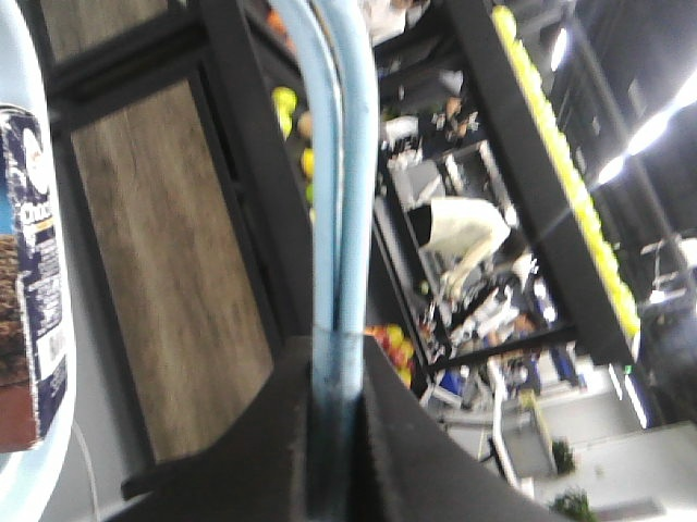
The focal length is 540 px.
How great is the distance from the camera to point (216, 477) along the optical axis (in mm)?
65

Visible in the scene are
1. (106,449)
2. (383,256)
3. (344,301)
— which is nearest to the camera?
(344,301)

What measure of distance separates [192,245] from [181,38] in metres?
0.551

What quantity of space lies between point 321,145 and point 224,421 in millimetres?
1400

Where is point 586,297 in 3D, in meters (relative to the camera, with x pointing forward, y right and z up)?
(1.351, 0.628, -0.150)

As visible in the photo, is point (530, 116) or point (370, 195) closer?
point (370, 195)

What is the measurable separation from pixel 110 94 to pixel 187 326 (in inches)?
27.18

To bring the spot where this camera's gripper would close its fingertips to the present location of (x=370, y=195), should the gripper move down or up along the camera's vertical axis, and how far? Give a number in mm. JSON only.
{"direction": "up", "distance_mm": 37}

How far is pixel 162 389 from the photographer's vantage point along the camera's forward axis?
143.3 cm

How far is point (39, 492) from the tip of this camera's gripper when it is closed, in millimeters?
205

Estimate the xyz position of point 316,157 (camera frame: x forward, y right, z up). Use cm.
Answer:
(9.4, -0.3, 1.4)

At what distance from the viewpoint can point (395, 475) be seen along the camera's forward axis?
65 mm

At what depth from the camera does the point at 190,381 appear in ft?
4.607

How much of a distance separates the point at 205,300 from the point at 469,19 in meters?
1.084

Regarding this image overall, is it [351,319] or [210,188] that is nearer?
[351,319]

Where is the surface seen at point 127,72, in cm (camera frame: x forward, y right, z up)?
(149.8, -57.2, 45.8)

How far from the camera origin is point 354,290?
9.2cm

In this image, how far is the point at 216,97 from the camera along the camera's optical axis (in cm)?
135.0

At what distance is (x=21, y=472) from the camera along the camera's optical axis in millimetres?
247

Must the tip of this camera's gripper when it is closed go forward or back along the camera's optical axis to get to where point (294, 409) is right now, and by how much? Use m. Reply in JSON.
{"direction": "back", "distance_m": 0.038}

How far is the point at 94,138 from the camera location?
1.494 m

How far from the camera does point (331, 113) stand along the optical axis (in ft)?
0.282

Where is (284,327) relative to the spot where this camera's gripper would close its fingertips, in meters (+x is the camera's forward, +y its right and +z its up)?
(1.202, -0.124, -0.193)

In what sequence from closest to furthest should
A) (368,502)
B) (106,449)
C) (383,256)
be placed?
1. (368,502)
2. (106,449)
3. (383,256)

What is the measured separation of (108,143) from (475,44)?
42.00 inches

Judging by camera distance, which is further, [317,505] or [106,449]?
[106,449]

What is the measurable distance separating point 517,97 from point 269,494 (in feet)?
5.123
